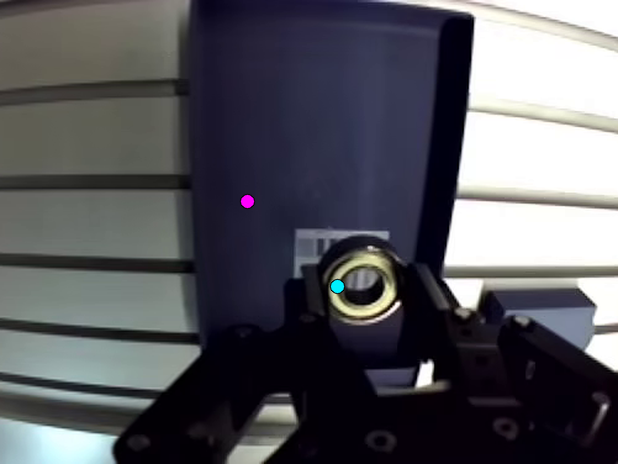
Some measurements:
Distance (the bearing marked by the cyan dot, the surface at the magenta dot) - 3.3in
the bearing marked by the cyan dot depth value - 7.0in
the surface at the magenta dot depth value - 9.4in
